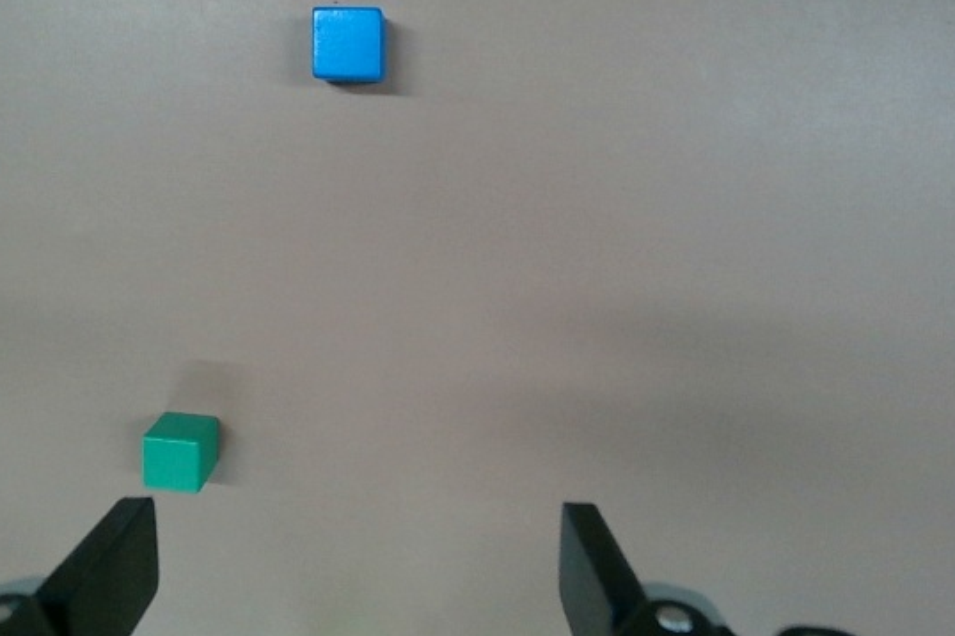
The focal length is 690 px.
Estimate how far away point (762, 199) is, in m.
0.559
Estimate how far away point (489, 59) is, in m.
0.541
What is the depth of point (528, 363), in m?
0.597
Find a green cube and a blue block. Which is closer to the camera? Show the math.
Green cube: pixel (180, 445), depth ≈ 57.4 cm
Blue block: pixel (348, 39), depth ≈ 49.5 cm
Depths: 49.5 < 57.4
Closer: blue block
